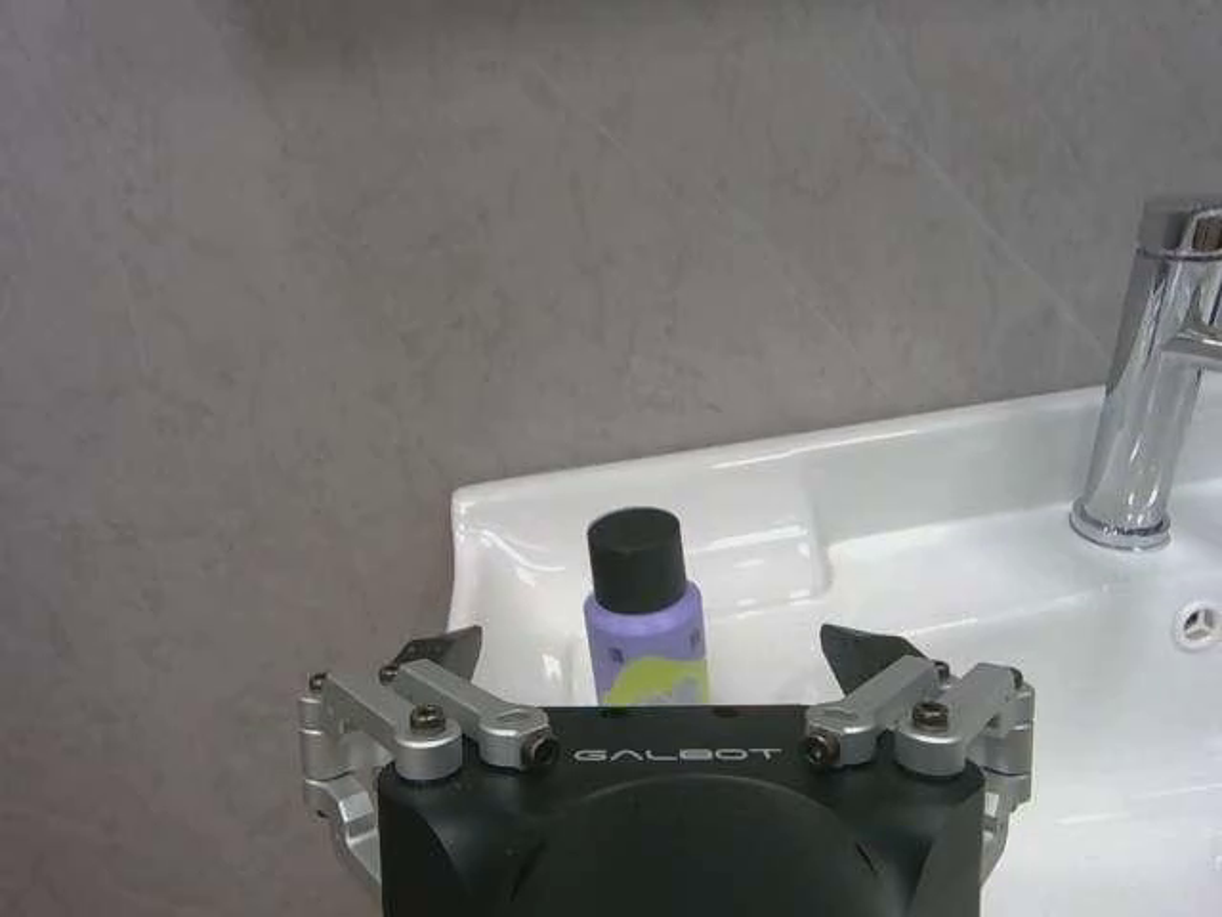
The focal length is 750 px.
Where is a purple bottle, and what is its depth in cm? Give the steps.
Position in the image: (642, 606)
Edge pixels: (584, 611), (700, 603)
Span in pixels = √((700 − 584)² + (611 − 603)²) = 116 px
Actual span ≈ 4.2 cm
Depth = focal length × actual span ÷ span in pixels = 750 × 4.2 ÷ 116 = 27.2 cm
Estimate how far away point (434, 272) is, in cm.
41.4
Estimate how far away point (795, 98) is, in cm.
40.1
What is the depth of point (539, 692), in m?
0.368
